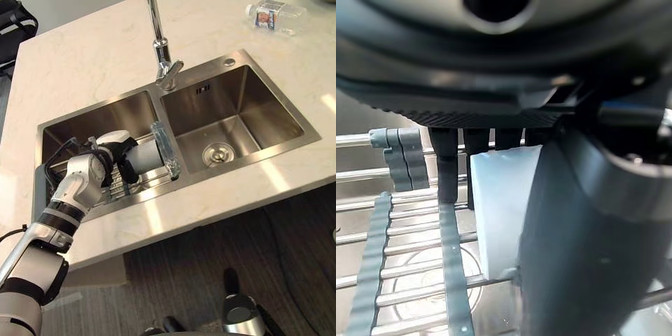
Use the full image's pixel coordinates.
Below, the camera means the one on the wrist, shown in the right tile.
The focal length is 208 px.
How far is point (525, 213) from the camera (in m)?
0.080
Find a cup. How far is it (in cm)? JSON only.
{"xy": [504, 211], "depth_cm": 8.2}
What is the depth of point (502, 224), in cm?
8.2
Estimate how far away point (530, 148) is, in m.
0.097
